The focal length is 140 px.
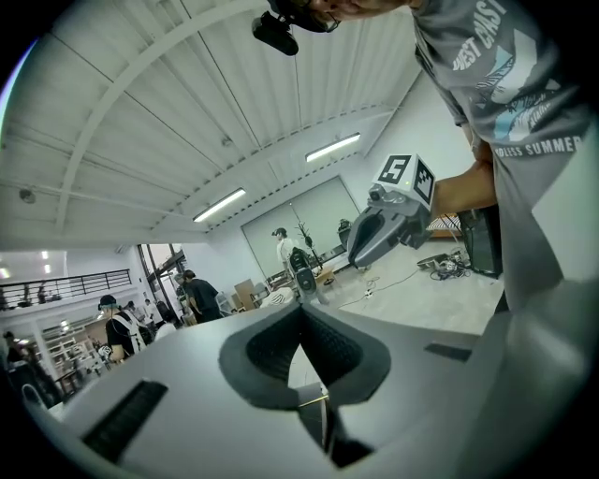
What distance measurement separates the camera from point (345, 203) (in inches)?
162.14

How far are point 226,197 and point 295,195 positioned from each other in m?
2.201

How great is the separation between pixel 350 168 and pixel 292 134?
2635 mm

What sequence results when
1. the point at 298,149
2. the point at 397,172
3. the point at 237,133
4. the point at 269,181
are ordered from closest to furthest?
1. the point at 397,172
2. the point at 237,133
3. the point at 298,149
4. the point at 269,181

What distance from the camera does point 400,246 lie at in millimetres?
3318

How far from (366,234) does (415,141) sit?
3.178 meters

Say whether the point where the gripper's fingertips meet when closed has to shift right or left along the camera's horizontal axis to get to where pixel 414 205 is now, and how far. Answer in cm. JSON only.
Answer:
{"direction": "right", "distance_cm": 14.9}

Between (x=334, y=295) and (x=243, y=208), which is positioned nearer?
(x=334, y=295)

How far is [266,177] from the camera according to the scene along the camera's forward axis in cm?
294.8

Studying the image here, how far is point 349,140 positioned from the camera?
2.283 metres

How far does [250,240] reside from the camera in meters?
4.221

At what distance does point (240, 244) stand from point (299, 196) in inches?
90.63

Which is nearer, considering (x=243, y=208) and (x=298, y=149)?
(x=298, y=149)

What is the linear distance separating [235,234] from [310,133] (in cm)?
340.1

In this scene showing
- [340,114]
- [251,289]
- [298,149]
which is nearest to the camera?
[340,114]

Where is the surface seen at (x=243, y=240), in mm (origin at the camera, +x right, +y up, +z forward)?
(-1699, -97, 4103)

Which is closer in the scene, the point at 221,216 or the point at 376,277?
the point at 376,277

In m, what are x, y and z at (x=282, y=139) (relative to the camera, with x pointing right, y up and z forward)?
(-0.288, 1.590, 2.013)

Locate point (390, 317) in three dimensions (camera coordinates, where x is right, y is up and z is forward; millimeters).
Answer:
(1055, -932, 1348)

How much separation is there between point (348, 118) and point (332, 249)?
10.843 feet

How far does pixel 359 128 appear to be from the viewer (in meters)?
2.533

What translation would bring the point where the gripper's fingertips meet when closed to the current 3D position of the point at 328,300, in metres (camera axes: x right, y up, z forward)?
(0.564, -1.196, 2.513)

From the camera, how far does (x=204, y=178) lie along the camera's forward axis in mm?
1940

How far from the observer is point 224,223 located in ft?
13.393

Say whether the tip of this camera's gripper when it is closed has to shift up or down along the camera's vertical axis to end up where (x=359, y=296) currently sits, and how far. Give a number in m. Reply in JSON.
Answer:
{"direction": "down", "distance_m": 0.943}

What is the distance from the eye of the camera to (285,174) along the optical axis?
327.3 centimetres

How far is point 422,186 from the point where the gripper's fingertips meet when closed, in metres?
0.204
